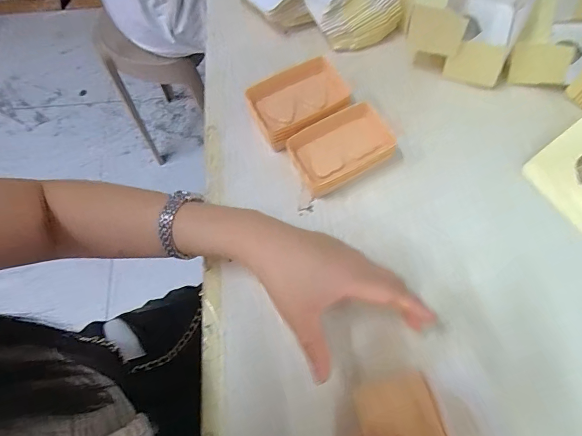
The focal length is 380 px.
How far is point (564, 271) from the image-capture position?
1.186 feet

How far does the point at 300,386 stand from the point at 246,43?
15.92 inches

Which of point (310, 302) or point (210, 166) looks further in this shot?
point (210, 166)

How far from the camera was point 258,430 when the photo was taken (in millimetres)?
327

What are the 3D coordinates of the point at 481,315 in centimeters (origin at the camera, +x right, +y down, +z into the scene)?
(18.0, 9.2, 35.4)

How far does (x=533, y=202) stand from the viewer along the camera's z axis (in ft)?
1.276

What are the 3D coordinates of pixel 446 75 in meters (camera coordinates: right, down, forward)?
(0.182, -0.166, 0.447)

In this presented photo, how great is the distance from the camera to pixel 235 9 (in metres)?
0.499

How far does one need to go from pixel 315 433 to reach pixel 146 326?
29.4cm

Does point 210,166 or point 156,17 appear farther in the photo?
point 156,17

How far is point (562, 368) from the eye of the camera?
33.0cm

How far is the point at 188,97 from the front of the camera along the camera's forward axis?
1373mm

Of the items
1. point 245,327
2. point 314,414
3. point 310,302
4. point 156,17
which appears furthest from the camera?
point 156,17

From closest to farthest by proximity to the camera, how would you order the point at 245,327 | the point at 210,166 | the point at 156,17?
the point at 245,327 < the point at 210,166 < the point at 156,17

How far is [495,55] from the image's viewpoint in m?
0.409

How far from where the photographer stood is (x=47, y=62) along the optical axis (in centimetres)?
143.9

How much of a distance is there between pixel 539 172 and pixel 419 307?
0.723 feet

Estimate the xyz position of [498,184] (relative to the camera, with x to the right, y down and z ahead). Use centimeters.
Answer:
(21.8, -3.5, 39.7)

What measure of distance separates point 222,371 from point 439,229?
0.252 metres

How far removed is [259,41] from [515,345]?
0.442m

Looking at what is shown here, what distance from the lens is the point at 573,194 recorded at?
1.236 feet

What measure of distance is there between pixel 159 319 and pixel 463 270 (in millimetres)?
389

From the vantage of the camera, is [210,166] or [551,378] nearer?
[551,378]
